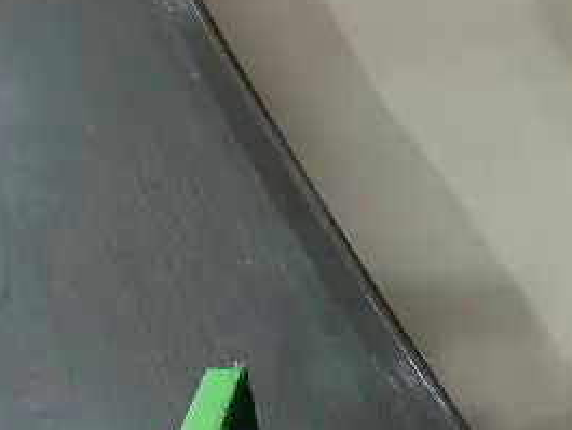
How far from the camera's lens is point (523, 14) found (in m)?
0.24

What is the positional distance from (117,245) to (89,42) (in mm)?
79

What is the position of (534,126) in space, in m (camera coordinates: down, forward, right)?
(-0.028, 0.238, 0.079)

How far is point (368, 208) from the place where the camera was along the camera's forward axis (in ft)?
0.84

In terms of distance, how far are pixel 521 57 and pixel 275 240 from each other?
4.00 inches

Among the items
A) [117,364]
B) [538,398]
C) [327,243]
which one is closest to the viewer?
[538,398]

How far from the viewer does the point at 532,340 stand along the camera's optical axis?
23.5 cm

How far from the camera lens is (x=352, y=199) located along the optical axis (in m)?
0.26

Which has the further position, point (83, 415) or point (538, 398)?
point (83, 415)

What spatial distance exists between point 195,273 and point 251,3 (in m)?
0.10

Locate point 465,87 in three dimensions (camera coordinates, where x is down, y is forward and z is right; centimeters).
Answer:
(-4.1, 24.7, 5.8)

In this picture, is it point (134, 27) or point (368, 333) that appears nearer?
point (368, 333)

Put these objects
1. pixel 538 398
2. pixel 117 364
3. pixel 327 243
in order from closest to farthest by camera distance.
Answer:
1. pixel 538 398
2. pixel 327 243
3. pixel 117 364

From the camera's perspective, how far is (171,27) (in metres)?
0.28

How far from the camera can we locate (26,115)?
302mm

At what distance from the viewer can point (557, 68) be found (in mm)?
237

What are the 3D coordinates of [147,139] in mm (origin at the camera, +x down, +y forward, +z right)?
(-27, 282, -51)

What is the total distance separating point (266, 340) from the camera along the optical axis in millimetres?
261

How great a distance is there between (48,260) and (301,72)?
0.12m

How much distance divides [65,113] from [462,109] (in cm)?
15.1

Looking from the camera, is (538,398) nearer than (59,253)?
Yes

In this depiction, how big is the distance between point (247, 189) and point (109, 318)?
0.07m

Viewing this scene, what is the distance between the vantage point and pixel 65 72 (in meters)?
0.30
